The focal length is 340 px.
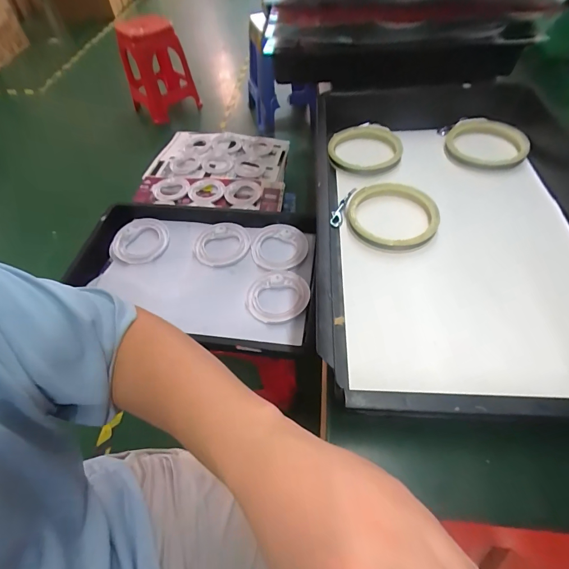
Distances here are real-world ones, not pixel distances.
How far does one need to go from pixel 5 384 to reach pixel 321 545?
0.743ft

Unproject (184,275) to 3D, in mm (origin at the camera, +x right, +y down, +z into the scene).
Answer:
(-237, -21, 810)

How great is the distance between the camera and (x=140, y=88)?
1.869 metres

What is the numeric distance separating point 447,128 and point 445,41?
23.9 cm

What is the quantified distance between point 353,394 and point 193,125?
6.993 ft

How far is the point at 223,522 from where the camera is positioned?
16.49 inches

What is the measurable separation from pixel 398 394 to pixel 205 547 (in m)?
0.326

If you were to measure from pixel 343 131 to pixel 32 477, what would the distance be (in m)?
0.634

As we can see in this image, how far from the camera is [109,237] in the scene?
88.1 centimetres

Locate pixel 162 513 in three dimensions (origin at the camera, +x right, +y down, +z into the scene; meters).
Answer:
(-0.150, 0.281, 0.417)

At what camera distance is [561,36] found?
988 millimetres

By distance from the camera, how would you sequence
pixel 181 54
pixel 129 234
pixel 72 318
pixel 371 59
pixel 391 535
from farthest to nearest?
pixel 181 54 > pixel 129 234 > pixel 371 59 > pixel 72 318 > pixel 391 535

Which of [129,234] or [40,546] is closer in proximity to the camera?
[40,546]

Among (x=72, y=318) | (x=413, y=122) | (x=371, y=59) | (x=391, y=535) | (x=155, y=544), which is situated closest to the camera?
(x=391, y=535)

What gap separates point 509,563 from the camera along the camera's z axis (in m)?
0.214

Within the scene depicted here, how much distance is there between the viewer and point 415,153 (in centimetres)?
72.4

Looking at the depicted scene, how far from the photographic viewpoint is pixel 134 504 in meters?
0.409

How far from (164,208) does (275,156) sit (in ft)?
2.566

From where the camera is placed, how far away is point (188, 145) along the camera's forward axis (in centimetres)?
152.1

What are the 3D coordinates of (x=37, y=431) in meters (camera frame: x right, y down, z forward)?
(-0.200, 0.120, 0.277)

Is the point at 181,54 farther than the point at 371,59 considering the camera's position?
Yes

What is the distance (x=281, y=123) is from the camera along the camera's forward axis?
81.83 inches
